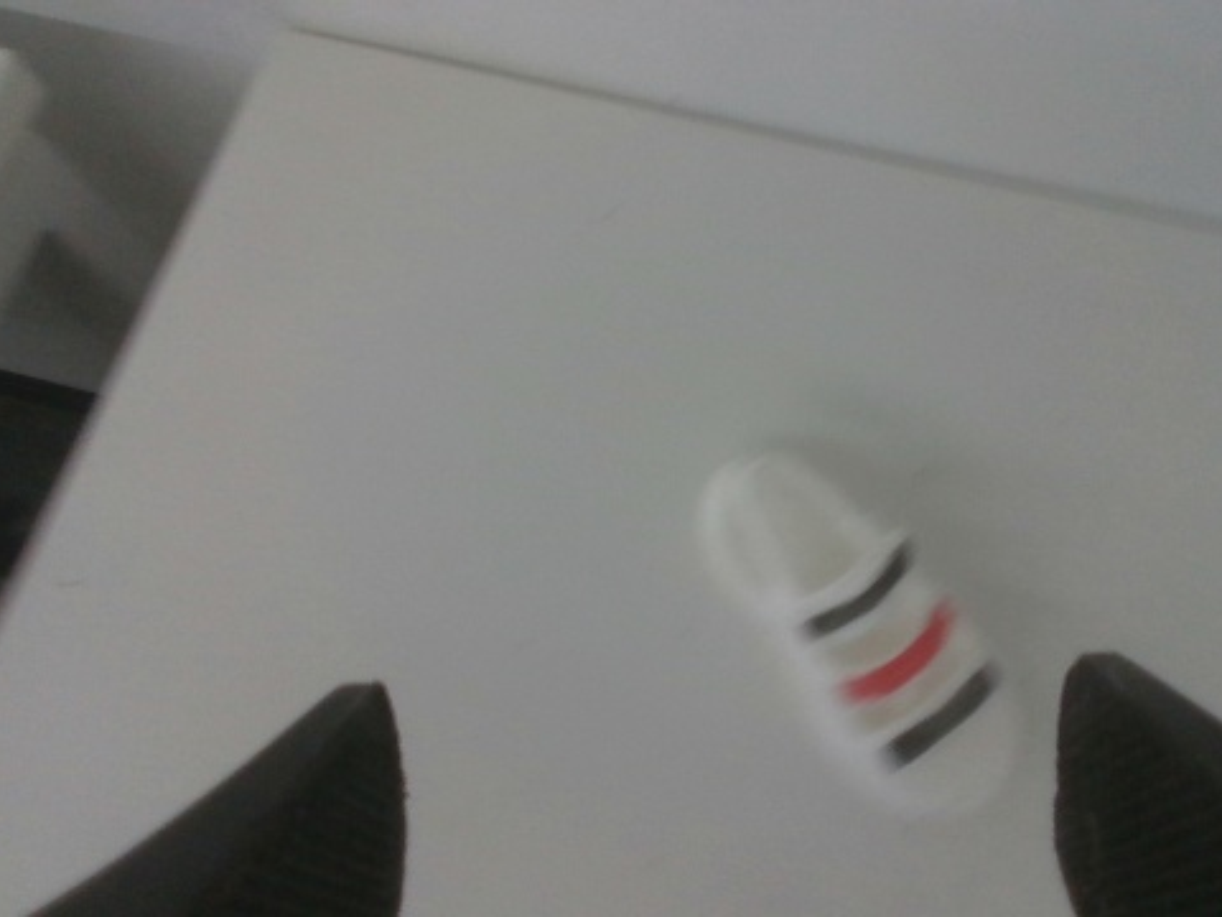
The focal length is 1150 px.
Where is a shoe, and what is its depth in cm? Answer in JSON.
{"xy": [869, 632], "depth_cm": 33.5}
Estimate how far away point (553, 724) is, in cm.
36.9
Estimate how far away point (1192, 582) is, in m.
0.382
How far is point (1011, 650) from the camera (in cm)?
37.5
